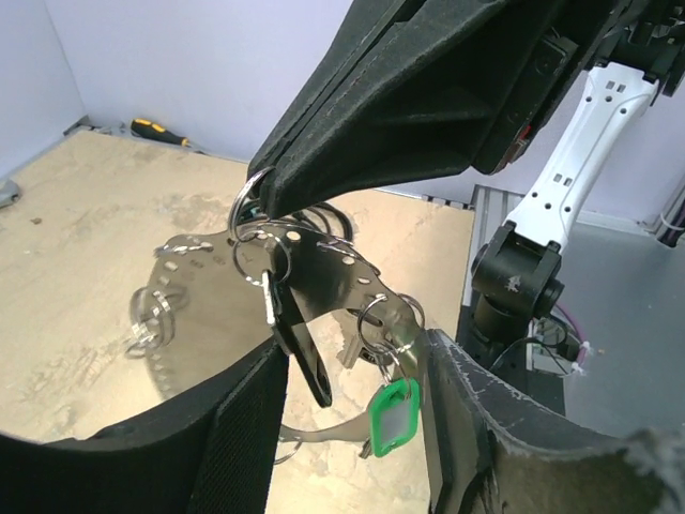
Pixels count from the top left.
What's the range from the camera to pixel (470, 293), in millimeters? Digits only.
587
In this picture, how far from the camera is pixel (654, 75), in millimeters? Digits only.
413
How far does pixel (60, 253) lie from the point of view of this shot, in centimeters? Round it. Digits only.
63
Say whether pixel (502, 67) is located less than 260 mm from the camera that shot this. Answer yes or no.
yes
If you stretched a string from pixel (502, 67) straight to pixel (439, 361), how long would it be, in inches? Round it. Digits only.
4
